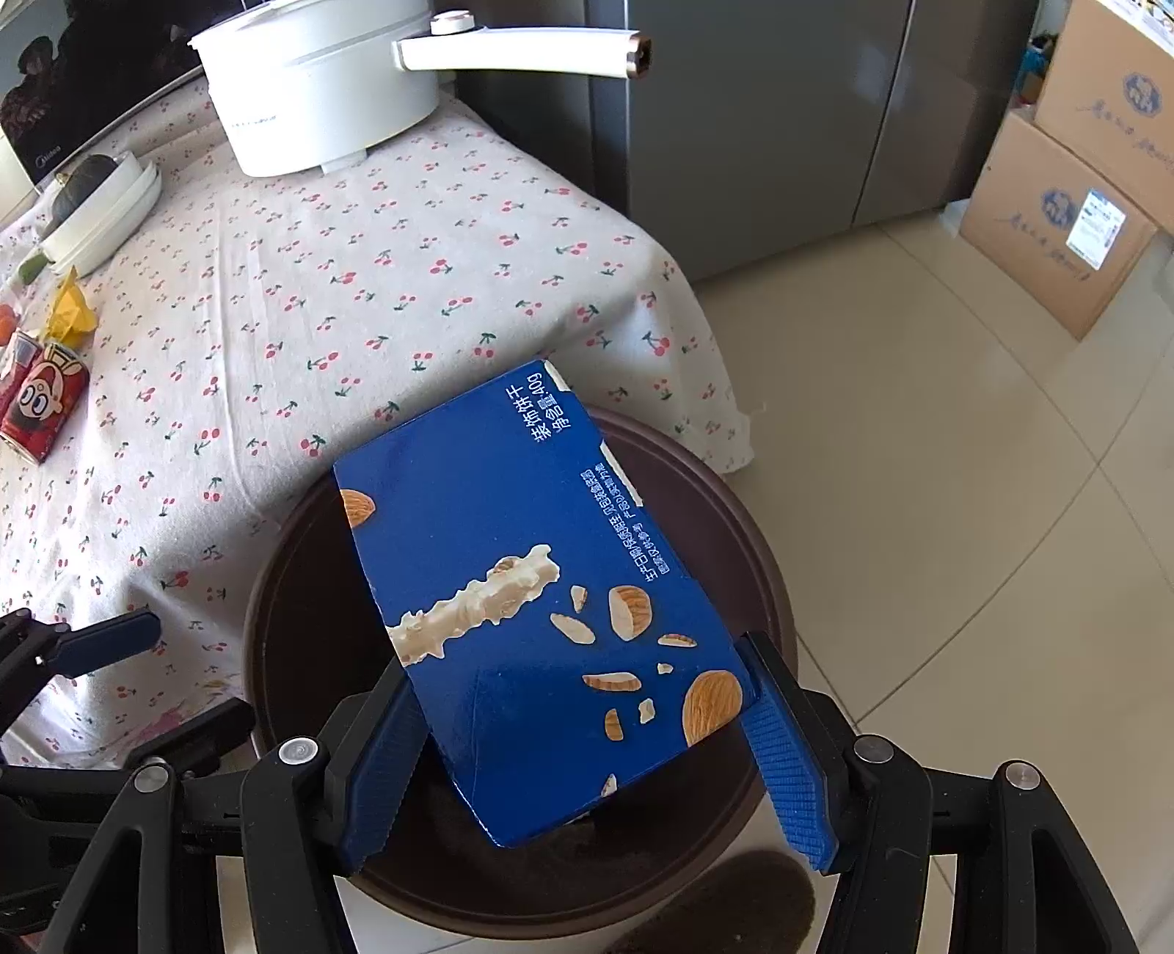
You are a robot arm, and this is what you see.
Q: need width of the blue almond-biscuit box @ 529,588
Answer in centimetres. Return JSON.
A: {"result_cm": 5.9}
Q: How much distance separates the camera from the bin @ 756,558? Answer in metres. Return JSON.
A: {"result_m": 0.230}
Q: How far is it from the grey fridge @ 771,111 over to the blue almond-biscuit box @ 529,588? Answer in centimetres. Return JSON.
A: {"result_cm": 60.6}
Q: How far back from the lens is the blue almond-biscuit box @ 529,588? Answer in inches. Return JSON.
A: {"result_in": 4.1}
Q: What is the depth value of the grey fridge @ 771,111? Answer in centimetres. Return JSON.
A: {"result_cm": 45.0}
